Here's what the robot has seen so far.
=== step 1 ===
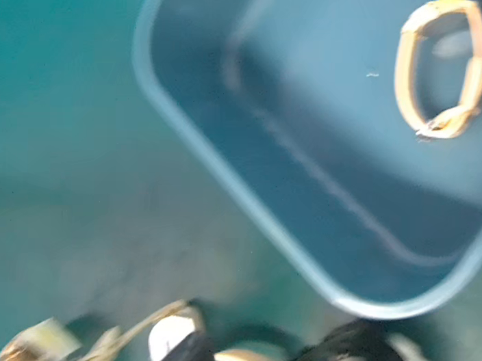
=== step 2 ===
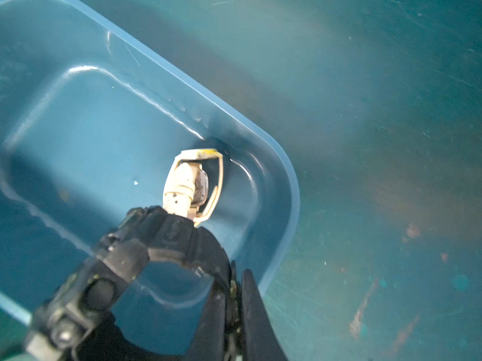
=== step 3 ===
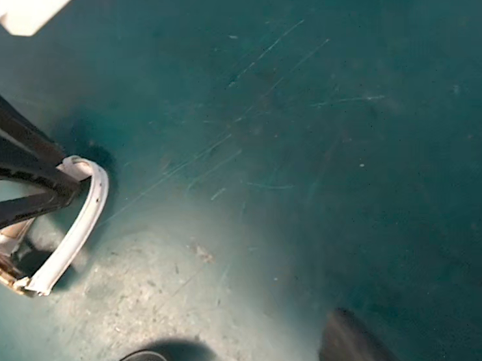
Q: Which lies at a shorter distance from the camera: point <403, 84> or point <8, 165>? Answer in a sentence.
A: Point <8, 165> is closer.
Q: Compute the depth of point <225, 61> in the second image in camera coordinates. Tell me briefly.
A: Around 20.6 centimeters.
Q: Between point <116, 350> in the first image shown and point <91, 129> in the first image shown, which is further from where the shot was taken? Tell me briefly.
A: Farther: point <91, 129> in the first image shown
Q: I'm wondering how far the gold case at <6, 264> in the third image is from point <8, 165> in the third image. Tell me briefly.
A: roughly 6.9 centimeters
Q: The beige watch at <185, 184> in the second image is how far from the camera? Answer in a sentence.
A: I'd say 14.3 centimeters.
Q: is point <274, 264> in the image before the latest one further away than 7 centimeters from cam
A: yes
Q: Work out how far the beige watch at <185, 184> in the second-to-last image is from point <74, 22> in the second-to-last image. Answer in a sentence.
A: That's roughly 14.8 centimeters.
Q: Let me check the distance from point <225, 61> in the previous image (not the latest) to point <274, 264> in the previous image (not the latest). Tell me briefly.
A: Looks like 18.5 centimeters.
